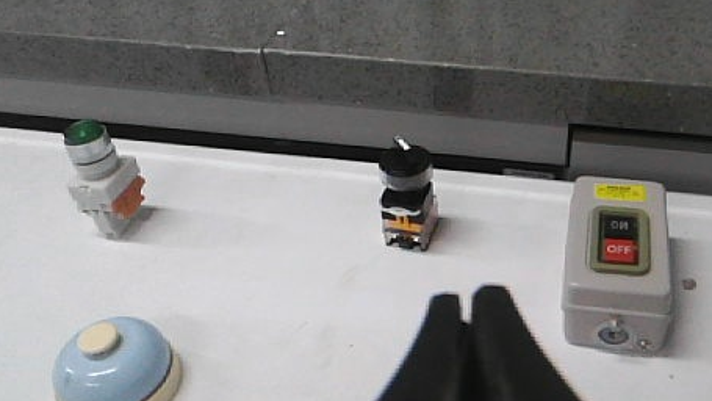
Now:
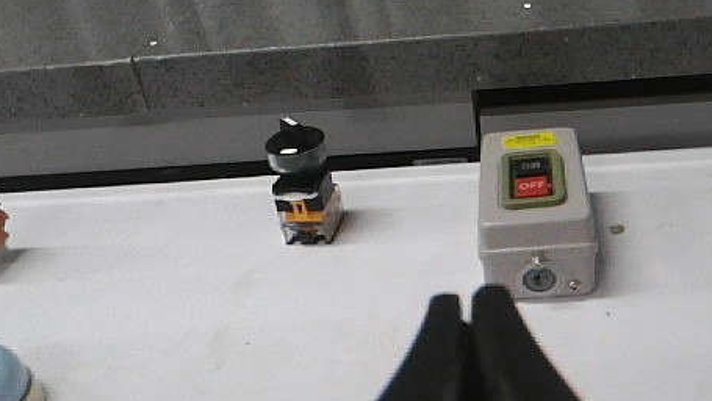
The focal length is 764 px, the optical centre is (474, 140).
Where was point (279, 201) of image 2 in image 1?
[385, 212]
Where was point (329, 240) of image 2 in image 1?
[424, 247]
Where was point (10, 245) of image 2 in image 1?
[144, 203]
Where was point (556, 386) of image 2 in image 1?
on the gripper
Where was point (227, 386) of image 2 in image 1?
[334, 387]
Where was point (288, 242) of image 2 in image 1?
[387, 243]
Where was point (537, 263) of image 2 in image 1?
[614, 324]
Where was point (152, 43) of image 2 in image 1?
[279, 32]
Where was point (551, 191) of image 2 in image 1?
[636, 260]
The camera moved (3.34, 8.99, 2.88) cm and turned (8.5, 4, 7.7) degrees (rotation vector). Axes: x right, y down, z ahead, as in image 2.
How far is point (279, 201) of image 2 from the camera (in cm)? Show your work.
Match in image 1: (385, 212)
Lens distortion: small
With the camera's turn undone = (385, 212) rotated by (-8.5, -4, -7.7) degrees = (346, 345)
Disparity in y = 345 - 201 = 144 px
Pixels from centre = 345 - 140 = 205 px
Depth = (focal length · move down - pixels from centre · move ahead) / disparity = (764 · 8.99 - 205 · 2.88) / 144 = (6868.36 - 590.4) / 144 = 6277.96 / 144 = 43.6 cm
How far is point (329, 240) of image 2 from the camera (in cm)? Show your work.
Match in image 1: (424, 247)
Lens distortion: small
With the camera's turn undone = (424, 247) rotated by (-8.5, -4, -7.7) degrees = (391, 376)
Disparity in y = 376 - 240 = 136 px
Pixels from centre = 376 - 140 = 236 px
Depth = (focal length · move down - pixels from centre · move ahead) / disparity = (764 · 8.99 - 236 · 2.88) / 136 = (6868.36 - 679.68) / 136 = 6188.68 / 136 = 45.5 cm
